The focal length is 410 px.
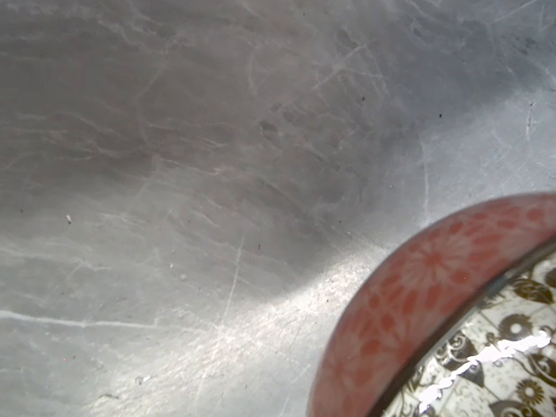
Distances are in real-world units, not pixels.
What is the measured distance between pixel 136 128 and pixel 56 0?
4.6cm

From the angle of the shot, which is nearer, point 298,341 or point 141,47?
point 141,47

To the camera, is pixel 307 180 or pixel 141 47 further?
pixel 307 180

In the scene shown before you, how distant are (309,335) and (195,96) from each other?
0.114m

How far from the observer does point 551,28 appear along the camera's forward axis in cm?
21.2

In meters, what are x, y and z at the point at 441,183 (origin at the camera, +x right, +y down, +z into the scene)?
(0.085, -0.012, 0.207)

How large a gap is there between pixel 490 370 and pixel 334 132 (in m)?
0.110

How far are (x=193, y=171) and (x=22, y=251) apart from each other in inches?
2.60

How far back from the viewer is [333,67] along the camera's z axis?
183 mm

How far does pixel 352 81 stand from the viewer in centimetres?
18.6

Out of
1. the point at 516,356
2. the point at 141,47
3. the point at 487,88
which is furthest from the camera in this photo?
the point at 487,88

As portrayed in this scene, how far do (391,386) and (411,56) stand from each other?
0.540ft

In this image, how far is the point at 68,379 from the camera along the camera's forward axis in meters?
0.173

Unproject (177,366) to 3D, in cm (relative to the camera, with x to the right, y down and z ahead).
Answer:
(-4.2, 6.4, 18.4)

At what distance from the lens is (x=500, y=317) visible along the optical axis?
0.133 meters

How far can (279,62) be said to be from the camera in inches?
6.92

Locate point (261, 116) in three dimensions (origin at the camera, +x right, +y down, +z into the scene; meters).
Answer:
(-0.006, -0.036, 0.177)

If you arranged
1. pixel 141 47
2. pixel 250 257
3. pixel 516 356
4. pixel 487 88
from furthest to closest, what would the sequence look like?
pixel 487 88
pixel 250 257
pixel 141 47
pixel 516 356

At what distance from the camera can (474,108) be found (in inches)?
8.11

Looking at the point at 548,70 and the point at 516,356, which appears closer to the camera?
the point at 516,356

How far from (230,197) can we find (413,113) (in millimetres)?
96

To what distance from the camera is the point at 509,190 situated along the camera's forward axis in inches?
8.70

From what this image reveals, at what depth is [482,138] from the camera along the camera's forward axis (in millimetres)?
210
